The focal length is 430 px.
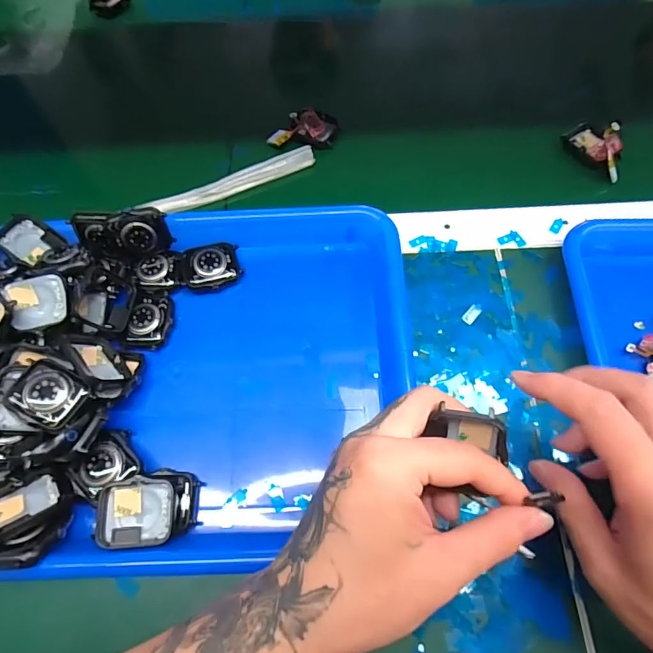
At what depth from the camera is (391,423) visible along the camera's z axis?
0.683 ft

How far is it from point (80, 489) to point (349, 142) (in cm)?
66.2

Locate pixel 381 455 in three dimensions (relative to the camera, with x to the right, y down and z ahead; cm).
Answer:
(2.3, 5.4, 17.9)

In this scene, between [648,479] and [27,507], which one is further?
[27,507]

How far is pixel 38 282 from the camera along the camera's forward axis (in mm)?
298

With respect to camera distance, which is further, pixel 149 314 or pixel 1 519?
pixel 149 314

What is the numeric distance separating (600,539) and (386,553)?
0.375 feet

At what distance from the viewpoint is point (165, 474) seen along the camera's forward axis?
0.893ft

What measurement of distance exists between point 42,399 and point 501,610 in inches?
11.91

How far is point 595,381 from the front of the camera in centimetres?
22.9

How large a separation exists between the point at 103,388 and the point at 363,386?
0.175 m

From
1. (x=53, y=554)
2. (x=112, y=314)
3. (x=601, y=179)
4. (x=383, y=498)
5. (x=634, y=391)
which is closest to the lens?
(x=383, y=498)

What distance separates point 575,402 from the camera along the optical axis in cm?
20.1

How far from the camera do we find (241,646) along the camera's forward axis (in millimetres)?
173

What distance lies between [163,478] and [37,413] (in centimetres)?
8.5

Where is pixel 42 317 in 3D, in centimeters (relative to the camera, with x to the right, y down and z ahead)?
(-19.6, -0.6, 29.7)

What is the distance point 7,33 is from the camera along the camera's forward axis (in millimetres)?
612

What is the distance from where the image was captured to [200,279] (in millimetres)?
330

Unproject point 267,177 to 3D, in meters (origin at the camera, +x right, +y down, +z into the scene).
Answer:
(-0.054, -0.136, 0.392)

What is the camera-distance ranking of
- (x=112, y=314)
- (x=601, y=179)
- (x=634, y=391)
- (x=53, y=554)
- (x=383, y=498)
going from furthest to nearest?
(x=601, y=179)
(x=112, y=314)
(x=53, y=554)
(x=634, y=391)
(x=383, y=498)

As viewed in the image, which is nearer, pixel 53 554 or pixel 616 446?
pixel 616 446

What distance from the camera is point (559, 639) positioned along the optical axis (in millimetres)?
244
